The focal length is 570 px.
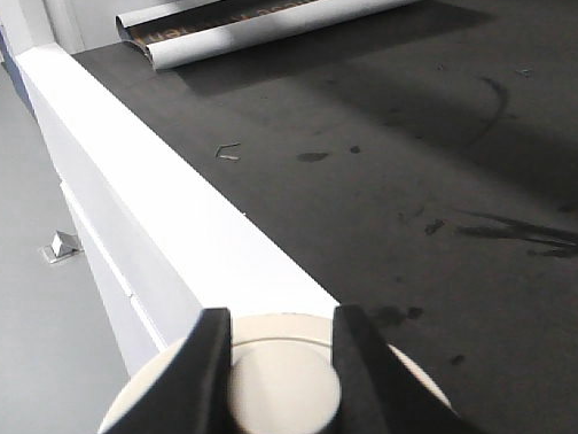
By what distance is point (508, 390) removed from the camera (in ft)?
0.878

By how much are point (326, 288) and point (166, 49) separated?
458 millimetres

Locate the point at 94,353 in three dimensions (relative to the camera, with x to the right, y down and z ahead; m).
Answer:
(-0.478, 0.334, 1.397)

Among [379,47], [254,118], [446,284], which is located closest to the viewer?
[446,284]

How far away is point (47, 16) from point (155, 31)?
5.72 inches

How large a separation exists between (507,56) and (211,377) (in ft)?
2.049

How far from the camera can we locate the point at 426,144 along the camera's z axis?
474 mm

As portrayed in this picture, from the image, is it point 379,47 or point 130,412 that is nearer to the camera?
point 130,412

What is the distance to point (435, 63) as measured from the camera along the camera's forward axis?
24.81 inches

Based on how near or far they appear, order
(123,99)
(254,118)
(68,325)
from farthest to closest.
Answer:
(68,325), (123,99), (254,118)

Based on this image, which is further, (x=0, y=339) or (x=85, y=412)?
(x=0, y=339)

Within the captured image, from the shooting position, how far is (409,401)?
83 mm

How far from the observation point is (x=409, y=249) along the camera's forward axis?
14.48 inches

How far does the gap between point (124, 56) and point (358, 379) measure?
0.757 metres

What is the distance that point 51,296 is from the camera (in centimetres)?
169.8

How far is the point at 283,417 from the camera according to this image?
0.092m

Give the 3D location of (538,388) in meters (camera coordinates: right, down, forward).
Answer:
(0.115, 0.079, 0.267)

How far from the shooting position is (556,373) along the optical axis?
0.273 meters

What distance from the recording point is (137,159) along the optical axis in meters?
0.466

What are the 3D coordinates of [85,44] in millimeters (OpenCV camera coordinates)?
(-295, -251, 815)

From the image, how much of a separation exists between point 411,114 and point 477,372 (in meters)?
0.301

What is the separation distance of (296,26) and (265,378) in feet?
2.317
